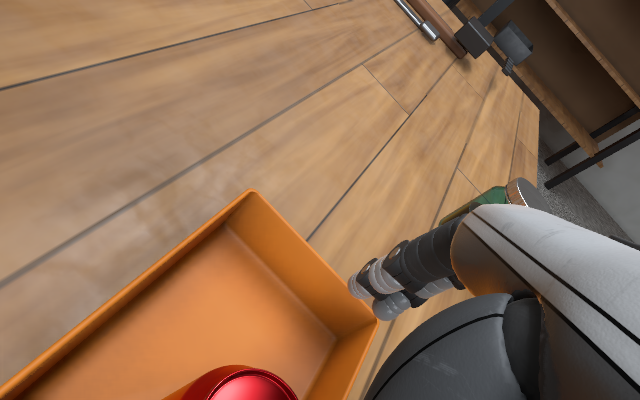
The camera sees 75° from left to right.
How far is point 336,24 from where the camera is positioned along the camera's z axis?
78.4cm

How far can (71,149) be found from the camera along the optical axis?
1.088 ft

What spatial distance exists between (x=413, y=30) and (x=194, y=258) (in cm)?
93.2

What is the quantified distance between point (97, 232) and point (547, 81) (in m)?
4.627

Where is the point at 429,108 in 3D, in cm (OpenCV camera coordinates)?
(22.3, -18.6, 84.9)

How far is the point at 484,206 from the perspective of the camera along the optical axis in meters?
0.126

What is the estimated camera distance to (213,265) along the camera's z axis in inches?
13.83

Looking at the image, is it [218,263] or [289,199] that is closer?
[218,263]

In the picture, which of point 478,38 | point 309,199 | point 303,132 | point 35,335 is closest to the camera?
point 35,335

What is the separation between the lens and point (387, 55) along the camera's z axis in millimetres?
861

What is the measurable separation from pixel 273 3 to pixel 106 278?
536mm

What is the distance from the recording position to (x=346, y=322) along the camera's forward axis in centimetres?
37.3

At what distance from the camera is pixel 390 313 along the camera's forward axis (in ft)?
0.669

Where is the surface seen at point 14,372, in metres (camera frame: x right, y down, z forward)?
(-0.175, 0.099, 0.239)

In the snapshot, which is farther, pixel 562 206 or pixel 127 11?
pixel 562 206

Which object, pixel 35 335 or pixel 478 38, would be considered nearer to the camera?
pixel 35 335

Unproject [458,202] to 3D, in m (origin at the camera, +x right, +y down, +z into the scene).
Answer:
(0.234, 0.004, 0.704)

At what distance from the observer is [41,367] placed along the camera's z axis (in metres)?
0.212

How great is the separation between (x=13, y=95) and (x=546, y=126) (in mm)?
5372

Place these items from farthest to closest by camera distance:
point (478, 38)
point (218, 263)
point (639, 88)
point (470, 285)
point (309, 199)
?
point (639, 88) > point (478, 38) > point (309, 199) > point (218, 263) > point (470, 285)

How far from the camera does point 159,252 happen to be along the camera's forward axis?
33.1 cm

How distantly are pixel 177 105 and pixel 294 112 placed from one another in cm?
16.6

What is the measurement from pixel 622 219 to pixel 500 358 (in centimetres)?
602.1
